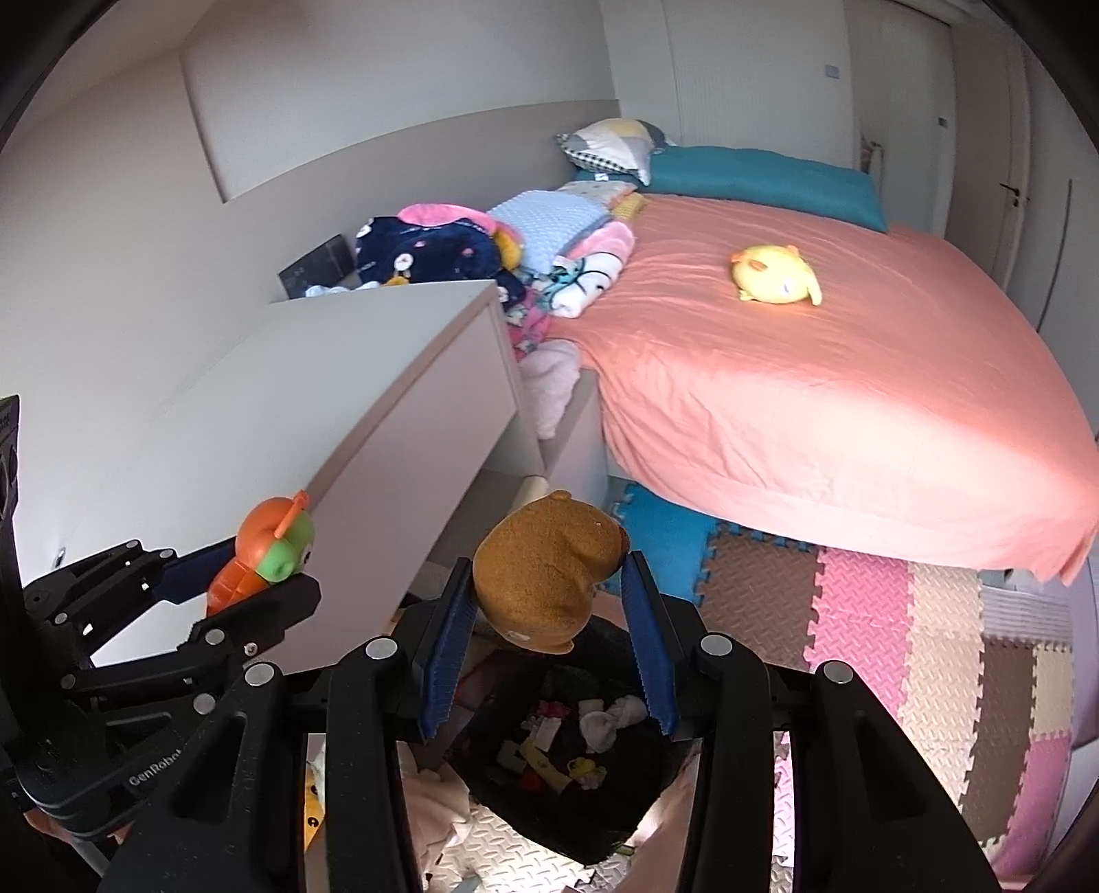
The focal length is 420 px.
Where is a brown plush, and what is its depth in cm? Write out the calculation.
Pixel: (540, 565)
Edges: (487, 536), (592, 598)
Apparent size = sqrt((592 - 487)^2 + (598 - 536)^2) = 122 px
Physical size: about 3.2 cm
Distance from the camera = focal length * physical size / apparent size = 420 * 3.2 / 122 = 11.0 cm
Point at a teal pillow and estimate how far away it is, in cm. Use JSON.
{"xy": [700, 172], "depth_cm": 138.2}
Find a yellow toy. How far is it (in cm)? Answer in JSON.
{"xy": [773, 274], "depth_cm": 76.4}
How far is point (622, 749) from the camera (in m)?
0.660
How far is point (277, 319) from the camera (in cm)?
51.7
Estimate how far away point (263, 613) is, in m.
0.111
